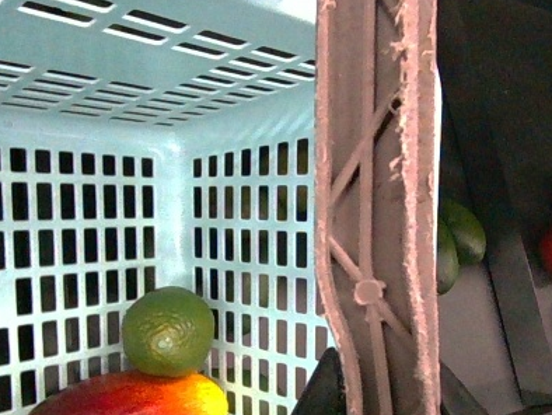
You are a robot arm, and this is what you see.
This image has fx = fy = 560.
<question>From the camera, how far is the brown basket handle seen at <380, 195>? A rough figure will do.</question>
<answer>Roughly 7 centimetres from the viewpoint.</answer>
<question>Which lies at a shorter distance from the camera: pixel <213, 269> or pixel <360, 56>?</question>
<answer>That's pixel <360, 56>.</answer>
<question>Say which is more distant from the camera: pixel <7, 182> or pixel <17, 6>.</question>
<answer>It's pixel <7, 182>.</answer>
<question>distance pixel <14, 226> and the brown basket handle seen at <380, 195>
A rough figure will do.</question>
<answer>About 31 centimetres, straight-line.</answer>
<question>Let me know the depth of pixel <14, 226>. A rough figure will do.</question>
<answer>33 centimetres from the camera.</answer>
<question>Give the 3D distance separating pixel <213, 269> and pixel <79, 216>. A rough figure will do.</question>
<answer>Just about 9 centimetres.</answer>
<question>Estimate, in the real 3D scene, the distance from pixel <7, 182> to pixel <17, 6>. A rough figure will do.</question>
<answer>It comes to 16 centimetres.</answer>
